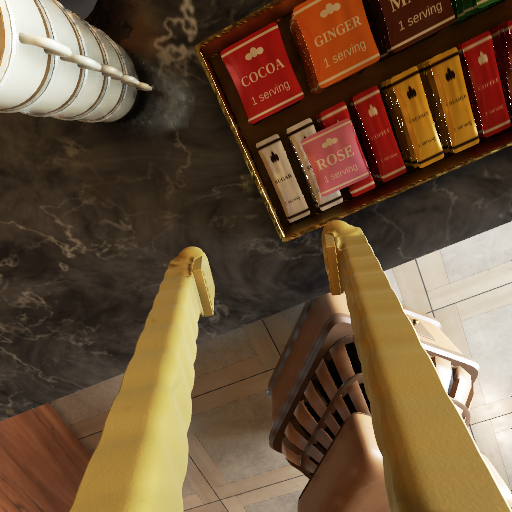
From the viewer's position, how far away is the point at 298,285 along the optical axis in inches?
19.16

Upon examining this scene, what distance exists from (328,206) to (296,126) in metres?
0.100

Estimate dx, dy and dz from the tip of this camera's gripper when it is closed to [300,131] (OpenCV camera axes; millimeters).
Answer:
(43, -146, 139)

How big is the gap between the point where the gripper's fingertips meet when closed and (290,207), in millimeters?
190

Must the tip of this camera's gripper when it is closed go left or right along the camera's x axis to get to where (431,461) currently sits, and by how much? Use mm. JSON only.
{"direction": "right", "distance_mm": 27}

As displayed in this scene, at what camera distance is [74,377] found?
555mm

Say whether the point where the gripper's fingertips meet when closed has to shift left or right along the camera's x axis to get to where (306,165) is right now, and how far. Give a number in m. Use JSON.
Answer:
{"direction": "right", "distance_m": 0.051}

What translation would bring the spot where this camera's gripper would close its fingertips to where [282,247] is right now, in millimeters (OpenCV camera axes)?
(30, -17, 235)

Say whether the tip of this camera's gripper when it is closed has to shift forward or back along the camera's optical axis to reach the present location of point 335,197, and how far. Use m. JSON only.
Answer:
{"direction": "forward", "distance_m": 0.162}

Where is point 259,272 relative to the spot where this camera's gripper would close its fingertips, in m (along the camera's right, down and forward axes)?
(-0.002, 0.019, 0.248)

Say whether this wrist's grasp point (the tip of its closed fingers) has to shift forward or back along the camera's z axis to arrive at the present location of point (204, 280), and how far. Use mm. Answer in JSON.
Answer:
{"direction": "back", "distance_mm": 33}

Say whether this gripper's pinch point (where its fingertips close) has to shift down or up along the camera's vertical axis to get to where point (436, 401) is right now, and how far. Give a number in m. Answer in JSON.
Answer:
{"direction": "down", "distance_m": 0.030}

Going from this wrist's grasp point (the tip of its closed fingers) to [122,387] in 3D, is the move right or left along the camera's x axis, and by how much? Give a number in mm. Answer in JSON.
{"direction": "left", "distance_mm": 51}

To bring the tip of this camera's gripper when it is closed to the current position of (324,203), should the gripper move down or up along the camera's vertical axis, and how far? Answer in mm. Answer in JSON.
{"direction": "up", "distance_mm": 69}

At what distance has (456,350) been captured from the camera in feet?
3.522

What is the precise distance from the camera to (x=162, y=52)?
39.2 centimetres

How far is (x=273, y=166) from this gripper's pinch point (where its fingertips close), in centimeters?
19.5

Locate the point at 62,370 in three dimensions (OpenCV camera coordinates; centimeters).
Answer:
(-32.5, 19.2, 55.0)
